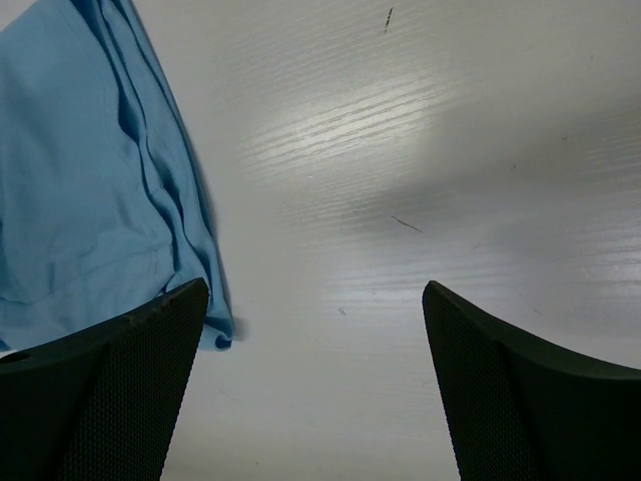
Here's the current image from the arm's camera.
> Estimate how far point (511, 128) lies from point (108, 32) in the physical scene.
Close to 0.236 m.
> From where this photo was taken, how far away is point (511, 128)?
Roughly 0.170 m from the viewpoint.
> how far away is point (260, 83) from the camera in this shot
It's roughly 0.211 m from the lens.
